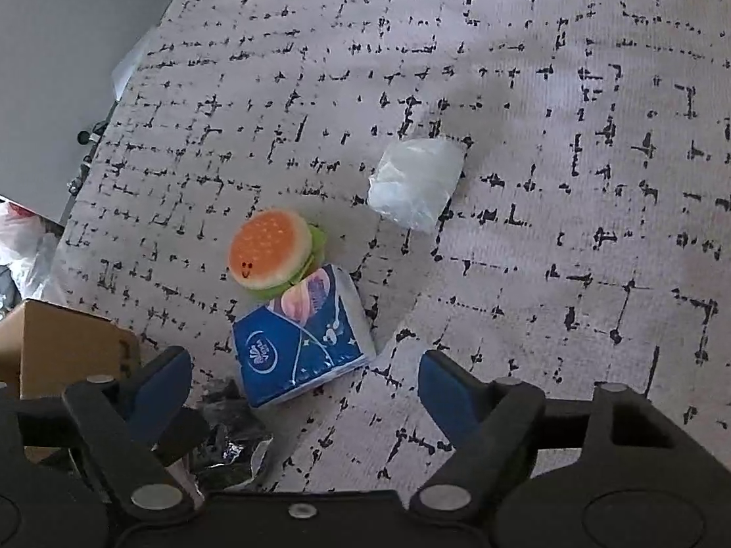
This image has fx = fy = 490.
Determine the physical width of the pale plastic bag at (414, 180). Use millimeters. The estimated width of the pale plastic bag at (414, 180) is 39 millimeters.
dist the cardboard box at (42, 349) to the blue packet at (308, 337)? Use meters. The 3D distance between the cardboard box at (42, 349) and the blue packet at (308, 337) comes to 0.171 meters.
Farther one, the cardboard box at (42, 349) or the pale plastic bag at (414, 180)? Comparing the cardboard box at (42, 349) with the pale plastic bag at (414, 180), the object at greater depth is the cardboard box.
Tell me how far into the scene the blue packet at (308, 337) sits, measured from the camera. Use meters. Looking through the camera, the blue packet at (308, 337) is about 0.232 meters away.
